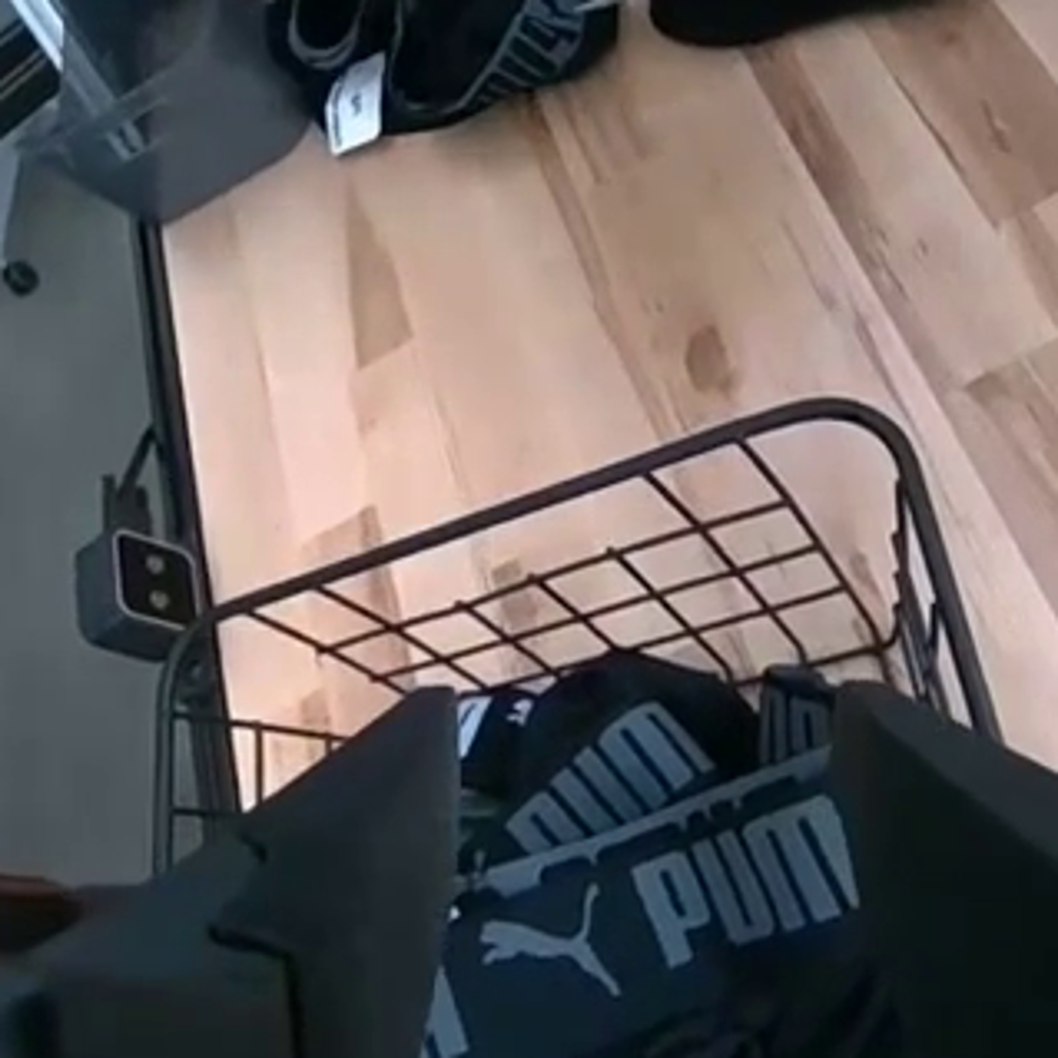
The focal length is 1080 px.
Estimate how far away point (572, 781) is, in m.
0.278
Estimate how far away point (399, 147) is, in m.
0.532
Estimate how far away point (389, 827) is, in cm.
7.6
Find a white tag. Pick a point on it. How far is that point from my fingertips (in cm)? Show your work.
Where the fingertips would meet: pixel (668, 724), depth ≈ 10.9 cm
White tag: pixel (353, 104), depth ≈ 53.1 cm
Ahead = object depth - fingertip depth = 53.1 - 10.9 = 42.2 cm
Right of the fingertips ≈ -11.5 cm
Down from the fingertips ≈ -23.5 cm
Straight-line distance = √(ahead² + right² + down²) = √(42.2² + (-11.5)² + (-23.5)²) = 49.7 cm
